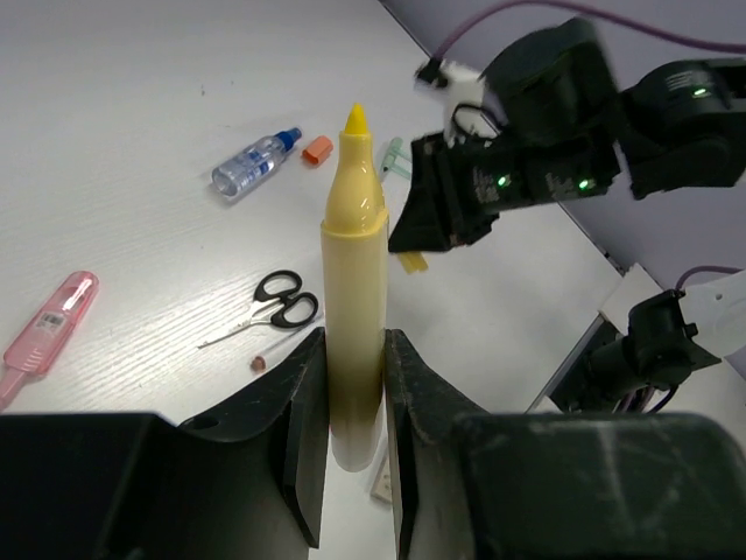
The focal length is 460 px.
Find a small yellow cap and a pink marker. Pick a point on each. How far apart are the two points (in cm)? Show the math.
Small yellow cap: pixel (356, 121), depth: about 9.7 cm
Pink marker: pixel (32, 352), depth: about 30.7 cm
Offset in the image plane: about 24.3 cm
Depth offset = 30.7 - 9.7 = 21.0 cm
Total distance = sqrt(offset in the image plane^2 + depth offset^2) = sqrt(24.3^2 + 21.0^2) = 32.1 cm
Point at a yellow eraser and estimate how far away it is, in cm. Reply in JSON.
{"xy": [413, 261], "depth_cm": 45.7}
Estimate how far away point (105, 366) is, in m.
0.34
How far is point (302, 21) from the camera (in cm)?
67.5
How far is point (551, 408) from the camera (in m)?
0.52
